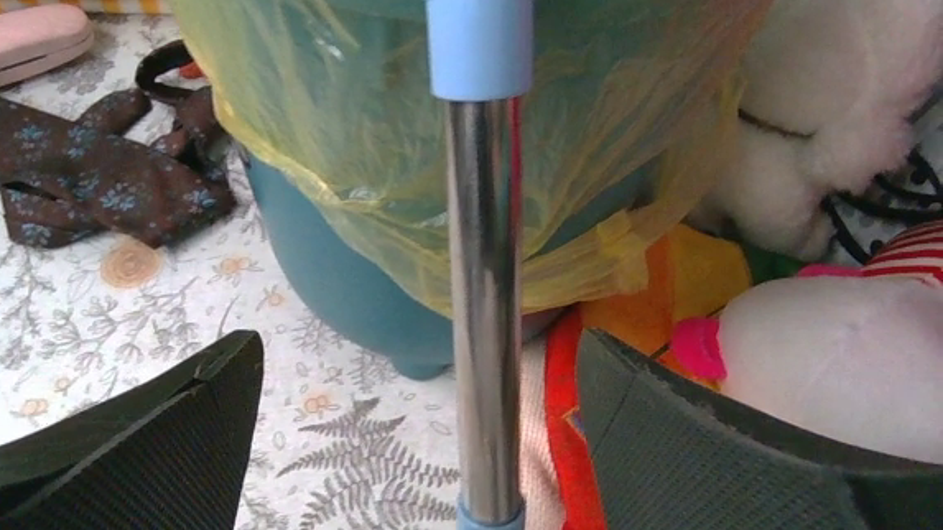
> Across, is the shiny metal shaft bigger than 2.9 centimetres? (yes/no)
no
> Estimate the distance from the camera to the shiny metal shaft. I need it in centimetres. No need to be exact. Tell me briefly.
14 centimetres, roughly.
